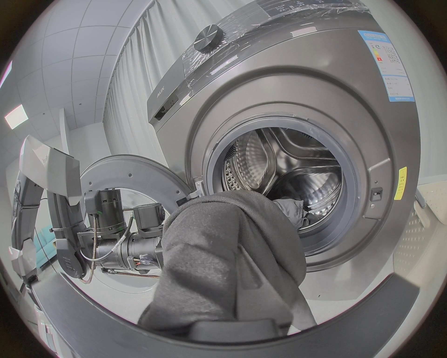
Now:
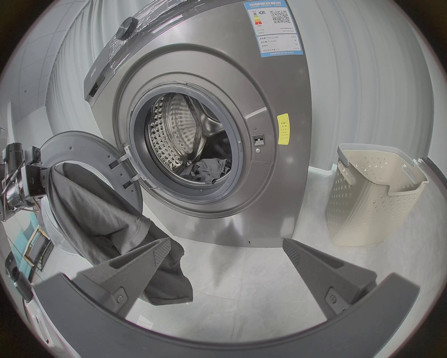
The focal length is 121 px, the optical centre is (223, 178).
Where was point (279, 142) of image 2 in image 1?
[395, 198]
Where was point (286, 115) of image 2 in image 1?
[405, 168]
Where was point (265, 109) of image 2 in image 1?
[388, 160]
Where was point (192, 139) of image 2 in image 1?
[260, 175]
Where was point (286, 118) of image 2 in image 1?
[405, 171]
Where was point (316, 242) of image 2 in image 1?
out of view
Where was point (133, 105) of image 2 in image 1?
[219, 136]
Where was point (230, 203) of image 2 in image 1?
[319, 259]
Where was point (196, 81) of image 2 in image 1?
[317, 117]
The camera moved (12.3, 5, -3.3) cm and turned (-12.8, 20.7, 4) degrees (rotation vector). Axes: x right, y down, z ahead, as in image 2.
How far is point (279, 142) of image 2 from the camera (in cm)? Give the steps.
In image 1: (395, 198)
Lens distortion: too large to triangulate
Depth ≈ 20.5 cm
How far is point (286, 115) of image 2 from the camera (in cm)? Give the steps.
In image 1: (405, 168)
Lens distortion: too large to triangulate
Depth ≈ 17.4 cm
